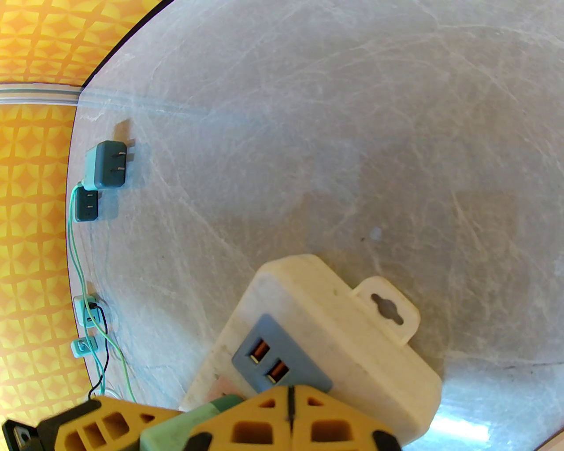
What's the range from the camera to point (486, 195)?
75 mm.
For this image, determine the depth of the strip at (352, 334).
80 mm.
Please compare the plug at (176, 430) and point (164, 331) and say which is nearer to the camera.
The plug at (176, 430).
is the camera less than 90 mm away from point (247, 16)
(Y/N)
N.
